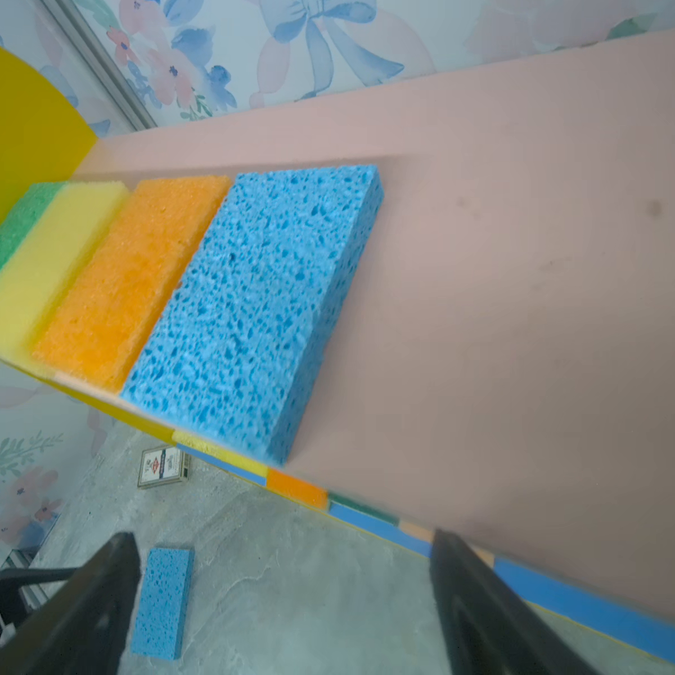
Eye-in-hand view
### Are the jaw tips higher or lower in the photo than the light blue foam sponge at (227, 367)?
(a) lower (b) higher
a

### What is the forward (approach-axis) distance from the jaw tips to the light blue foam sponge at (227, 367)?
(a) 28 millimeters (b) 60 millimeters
b

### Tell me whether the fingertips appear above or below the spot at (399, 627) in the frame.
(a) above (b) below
a

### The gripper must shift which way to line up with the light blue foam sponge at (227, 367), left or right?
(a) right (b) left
b

